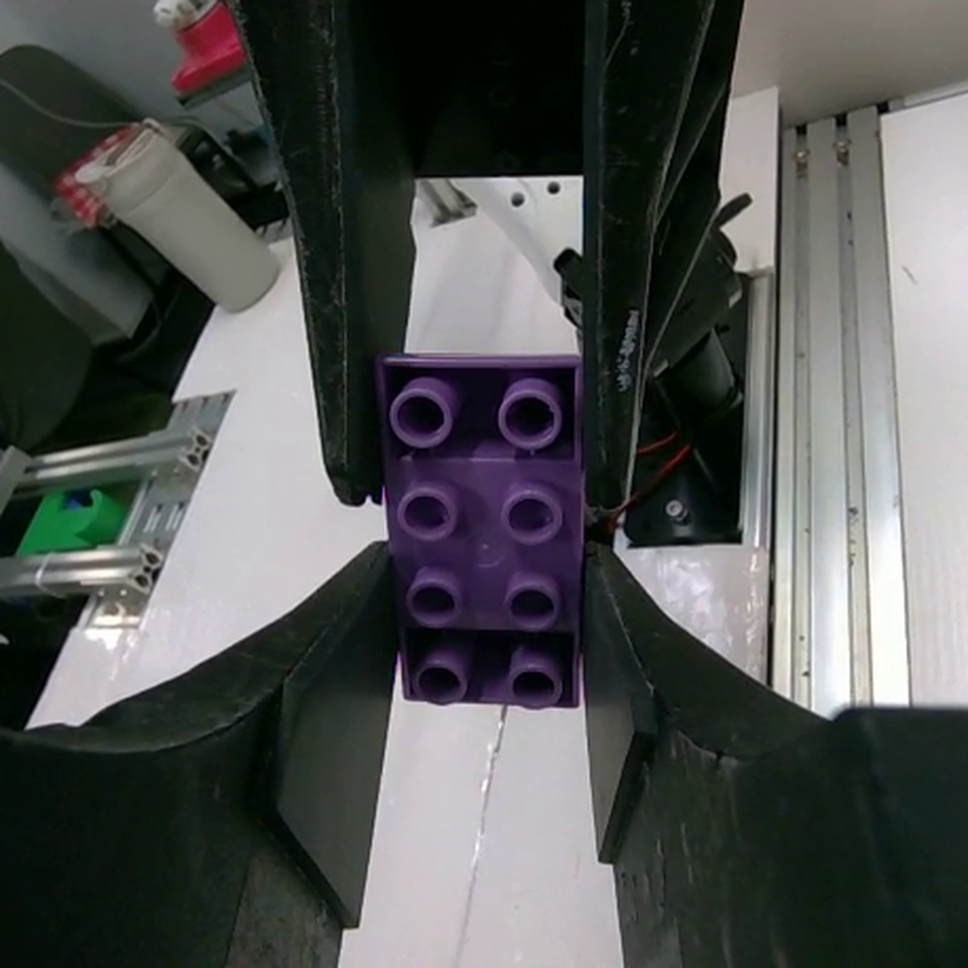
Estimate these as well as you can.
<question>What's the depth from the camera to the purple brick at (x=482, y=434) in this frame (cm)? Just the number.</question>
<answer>12.6</answer>
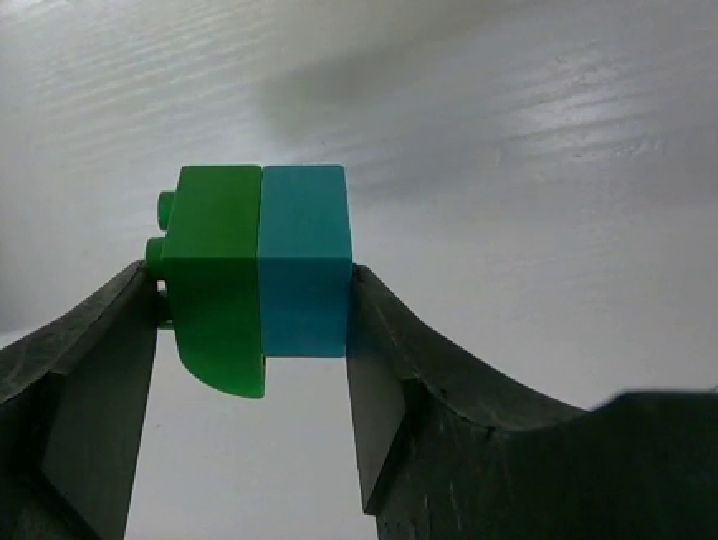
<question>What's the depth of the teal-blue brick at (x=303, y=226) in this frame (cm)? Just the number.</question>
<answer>13.5</answer>
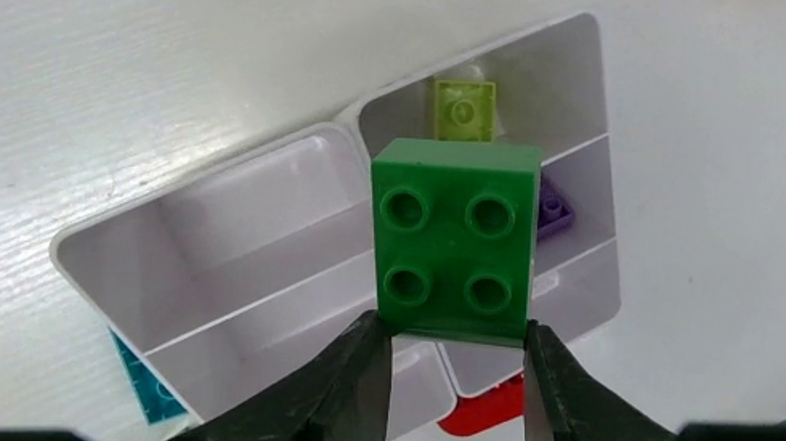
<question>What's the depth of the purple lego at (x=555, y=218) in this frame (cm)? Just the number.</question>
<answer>31.6</answer>
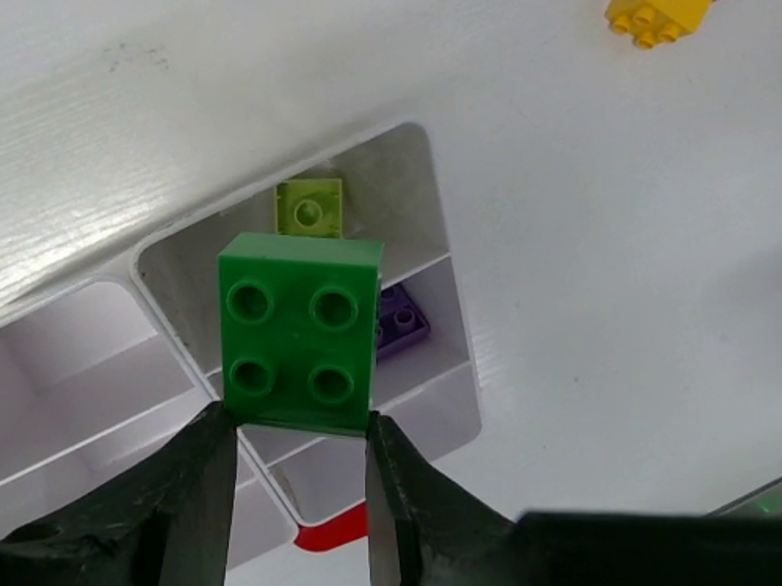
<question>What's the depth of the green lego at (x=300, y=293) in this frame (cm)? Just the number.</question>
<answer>12.0</answer>
